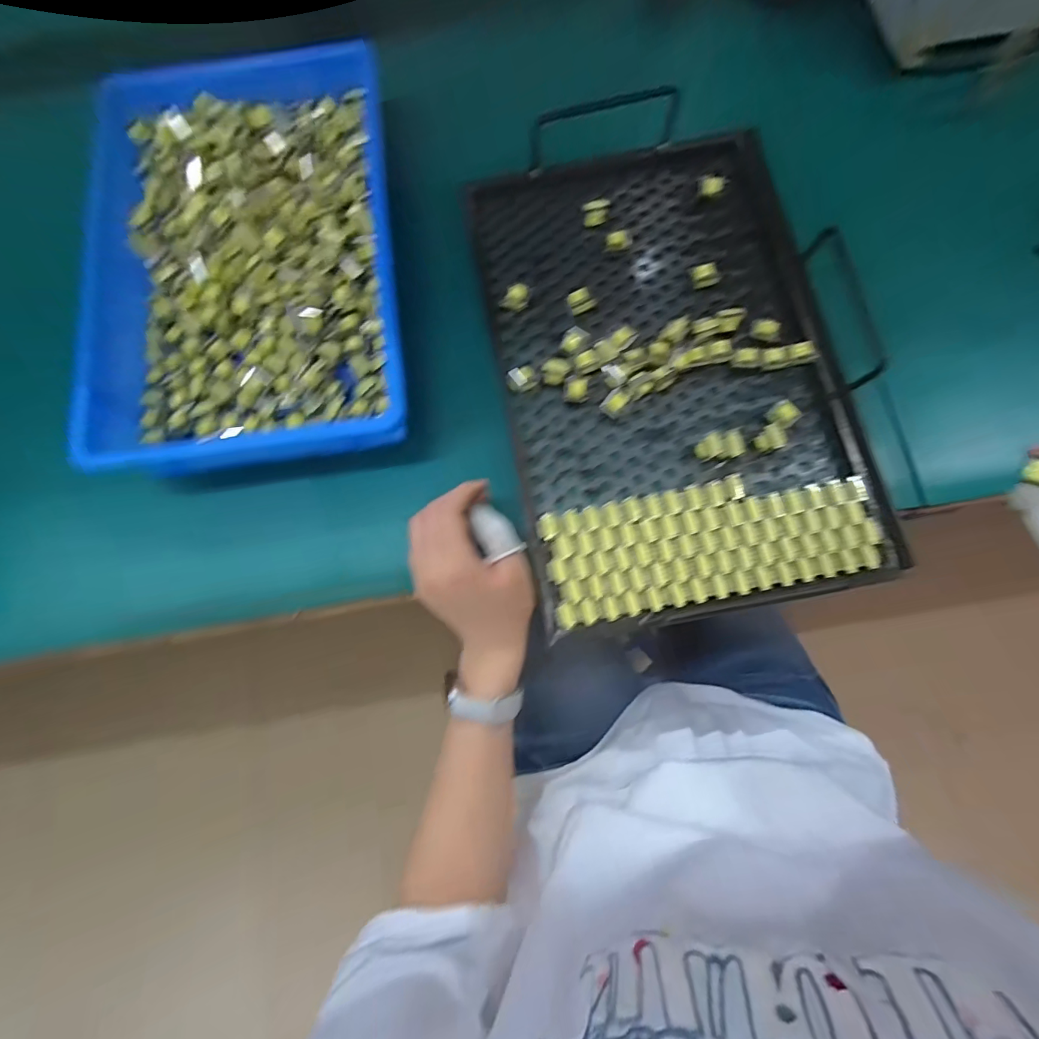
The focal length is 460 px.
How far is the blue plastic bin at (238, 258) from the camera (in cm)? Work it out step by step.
Endpoints: (243, 56), (243, 466)
Actual span ≈ 34.7 cm
Apparent span = 466 - 56 = 410 px
Depth = focal length · actual span / apparent span = 460 · 34.7 / 410 = 38.9 cm
